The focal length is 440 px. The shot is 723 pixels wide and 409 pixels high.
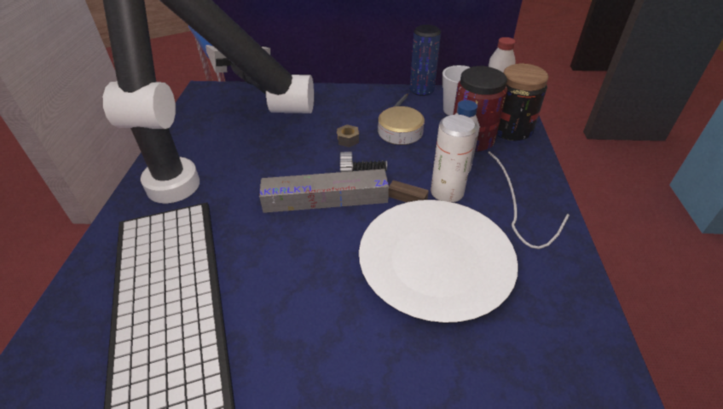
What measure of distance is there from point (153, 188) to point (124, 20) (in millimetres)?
243

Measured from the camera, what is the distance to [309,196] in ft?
2.221

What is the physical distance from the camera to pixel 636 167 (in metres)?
1.892

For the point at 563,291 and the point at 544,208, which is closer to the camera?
the point at 563,291

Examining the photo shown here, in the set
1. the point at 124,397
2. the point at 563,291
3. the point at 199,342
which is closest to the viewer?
the point at 124,397

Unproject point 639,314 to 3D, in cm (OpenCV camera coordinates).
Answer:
(86.4, 34.3, 137.1)

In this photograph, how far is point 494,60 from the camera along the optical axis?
854 millimetres

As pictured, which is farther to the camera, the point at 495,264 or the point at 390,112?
the point at 390,112

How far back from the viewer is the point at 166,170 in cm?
68.5

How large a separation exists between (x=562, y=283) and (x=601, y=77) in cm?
230.7

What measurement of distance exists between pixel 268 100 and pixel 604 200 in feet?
4.945

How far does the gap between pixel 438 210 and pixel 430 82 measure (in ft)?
1.198

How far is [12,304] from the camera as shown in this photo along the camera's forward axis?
1425mm

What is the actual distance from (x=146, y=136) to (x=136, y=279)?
0.205 metres

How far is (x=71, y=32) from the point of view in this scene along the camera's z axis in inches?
60.43

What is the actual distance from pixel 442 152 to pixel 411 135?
169 mm

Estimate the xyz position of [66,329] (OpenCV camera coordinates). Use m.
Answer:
(-0.364, 0.155, 0.546)

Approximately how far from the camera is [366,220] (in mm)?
677

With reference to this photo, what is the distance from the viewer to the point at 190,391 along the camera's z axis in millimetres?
471

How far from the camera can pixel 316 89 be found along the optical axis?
0.968 meters

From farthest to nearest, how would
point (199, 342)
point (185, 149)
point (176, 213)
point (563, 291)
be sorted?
point (185, 149) > point (176, 213) > point (563, 291) > point (199, 342)

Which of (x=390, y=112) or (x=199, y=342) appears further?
(x=390, y=112)

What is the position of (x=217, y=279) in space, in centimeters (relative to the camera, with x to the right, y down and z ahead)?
(-19.0, 10.0, 58.6)
